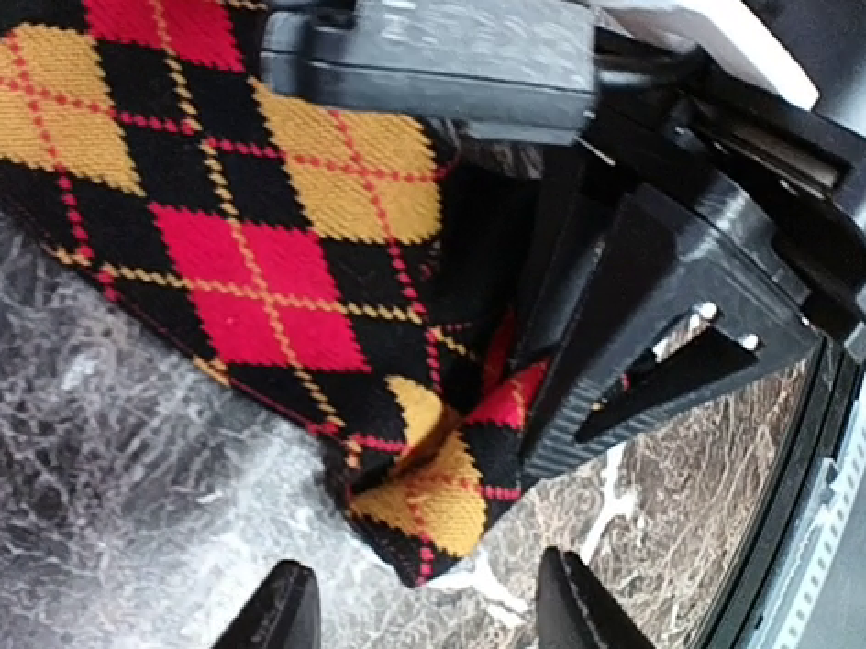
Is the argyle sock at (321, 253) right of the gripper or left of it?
left
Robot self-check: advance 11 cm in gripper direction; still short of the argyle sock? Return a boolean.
false
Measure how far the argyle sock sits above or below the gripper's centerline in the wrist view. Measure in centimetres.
2.9 cm up
